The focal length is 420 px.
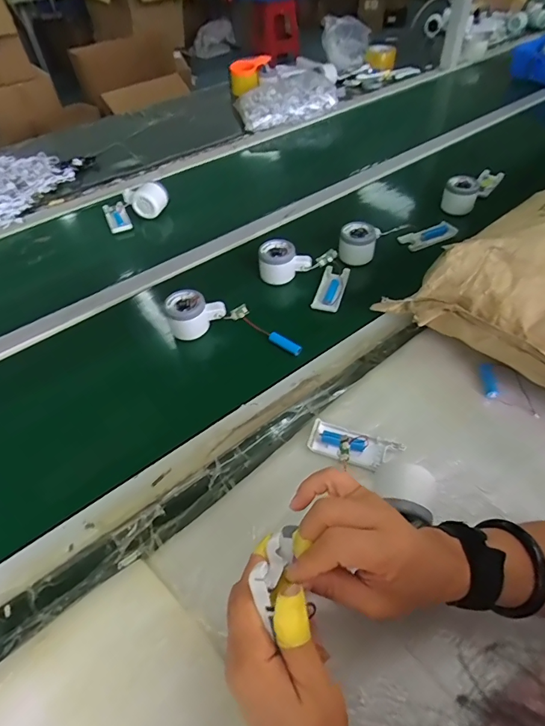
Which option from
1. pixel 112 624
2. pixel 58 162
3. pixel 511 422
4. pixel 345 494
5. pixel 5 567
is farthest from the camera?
pixel 58 162

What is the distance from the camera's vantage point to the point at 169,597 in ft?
1.291

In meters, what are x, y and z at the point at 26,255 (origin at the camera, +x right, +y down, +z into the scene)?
(-0.465, -0.204, 0.801)

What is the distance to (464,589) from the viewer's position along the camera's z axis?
301 millimetres

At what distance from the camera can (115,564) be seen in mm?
418

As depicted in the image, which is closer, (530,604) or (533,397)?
(530,604)

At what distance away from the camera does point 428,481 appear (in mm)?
417

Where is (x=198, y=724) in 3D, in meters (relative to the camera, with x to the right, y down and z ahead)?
(-0.059, 0.292, 0.341)

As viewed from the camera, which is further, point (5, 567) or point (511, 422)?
point (511, 422)

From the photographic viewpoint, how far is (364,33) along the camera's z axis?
130.2 centimetres

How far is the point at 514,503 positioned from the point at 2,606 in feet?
1.686

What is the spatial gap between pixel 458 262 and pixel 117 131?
42.81 inches

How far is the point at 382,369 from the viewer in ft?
1.787

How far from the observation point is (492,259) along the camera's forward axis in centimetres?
45.3

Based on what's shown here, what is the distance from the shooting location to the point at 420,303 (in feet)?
1.662

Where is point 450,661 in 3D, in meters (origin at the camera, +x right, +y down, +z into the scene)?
(0.152, 0.255, 0.360)

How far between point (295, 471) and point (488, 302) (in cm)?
27.8

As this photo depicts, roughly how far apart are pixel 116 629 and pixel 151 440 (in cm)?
26.3

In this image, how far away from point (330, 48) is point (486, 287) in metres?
1.279

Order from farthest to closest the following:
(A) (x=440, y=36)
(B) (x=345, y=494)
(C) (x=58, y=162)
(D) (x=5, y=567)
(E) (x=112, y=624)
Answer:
(A) (x=440, y=36)
(C) (x=58, y=162)
(D) (x=5, y=567)
(E) (x=112, y=624)
(B) (x=345, y=494)

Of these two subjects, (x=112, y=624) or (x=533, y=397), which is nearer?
(x=112, y=624)

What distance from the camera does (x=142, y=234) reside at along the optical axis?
0.883 m

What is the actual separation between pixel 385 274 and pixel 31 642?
2.142 feet
